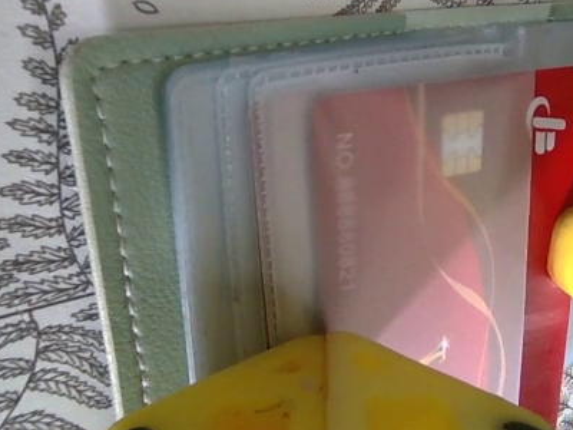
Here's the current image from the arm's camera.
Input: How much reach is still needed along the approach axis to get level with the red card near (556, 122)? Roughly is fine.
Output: I'd say 4 cm.
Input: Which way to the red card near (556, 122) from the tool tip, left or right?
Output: I'd say right.
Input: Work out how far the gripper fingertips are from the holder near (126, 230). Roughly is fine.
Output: The holder near (126, 230) is 4 cm away.
